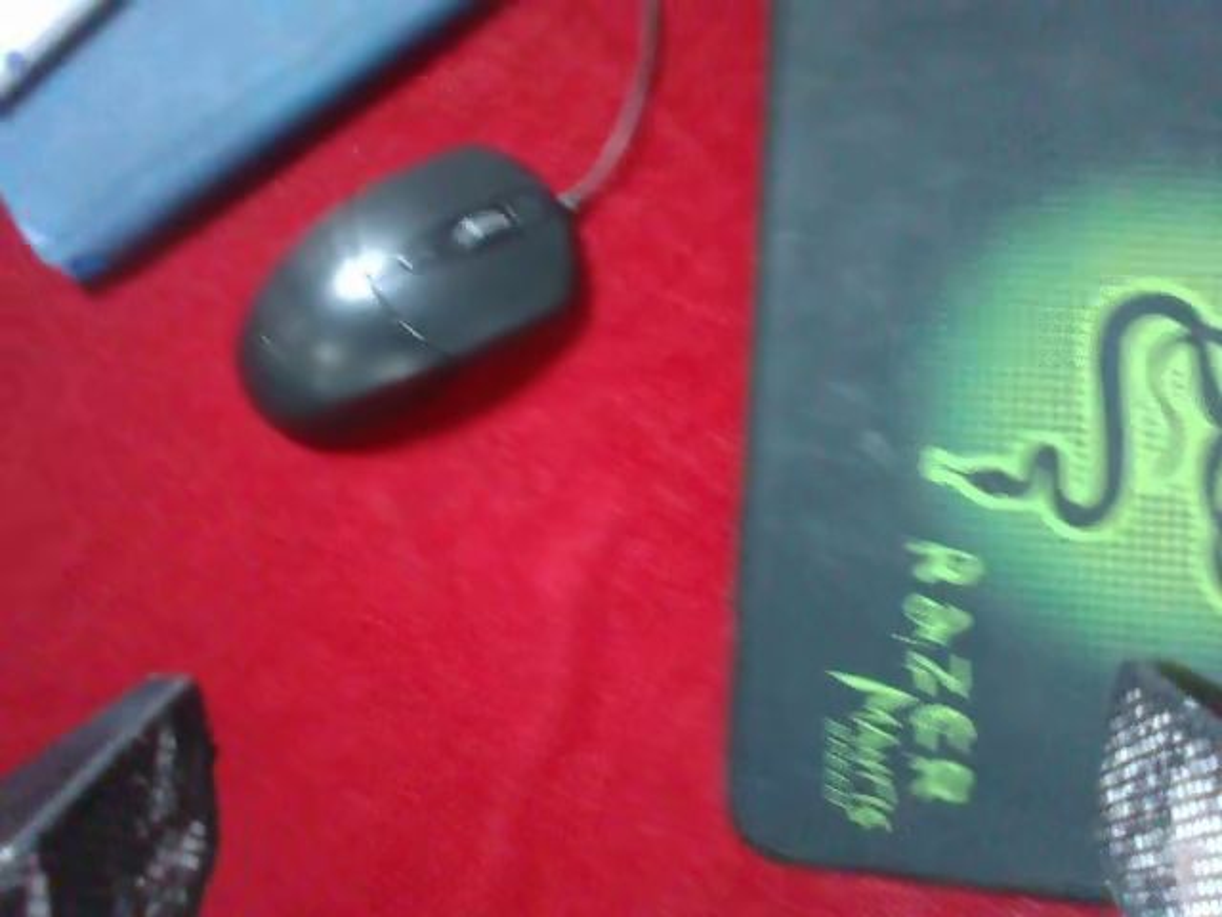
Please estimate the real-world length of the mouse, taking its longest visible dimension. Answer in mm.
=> 110 mm
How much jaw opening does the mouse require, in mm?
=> 59 mm
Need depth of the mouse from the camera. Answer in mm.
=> 337 mm
